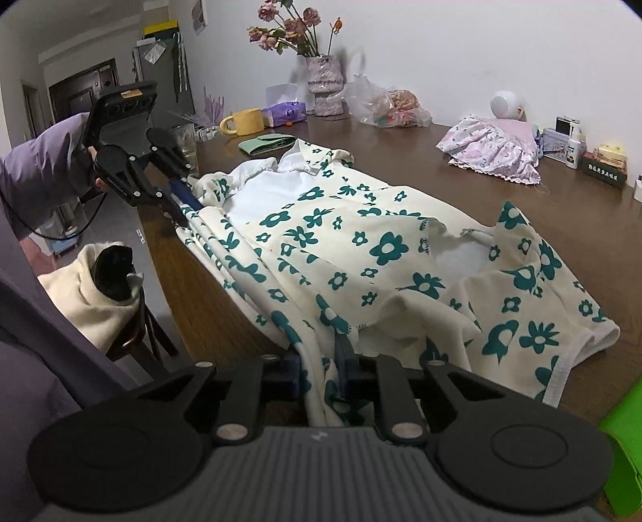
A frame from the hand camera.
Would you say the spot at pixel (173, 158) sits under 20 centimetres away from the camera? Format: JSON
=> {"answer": false}
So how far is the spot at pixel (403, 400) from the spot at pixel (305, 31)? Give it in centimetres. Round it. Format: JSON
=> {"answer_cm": 117}
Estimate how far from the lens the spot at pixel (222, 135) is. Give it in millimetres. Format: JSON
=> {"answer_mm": 947}
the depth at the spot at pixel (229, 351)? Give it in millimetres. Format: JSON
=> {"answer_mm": 189}
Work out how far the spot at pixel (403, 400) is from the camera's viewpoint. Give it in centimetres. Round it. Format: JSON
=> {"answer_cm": 7}
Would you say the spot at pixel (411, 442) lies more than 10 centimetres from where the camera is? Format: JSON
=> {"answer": false}
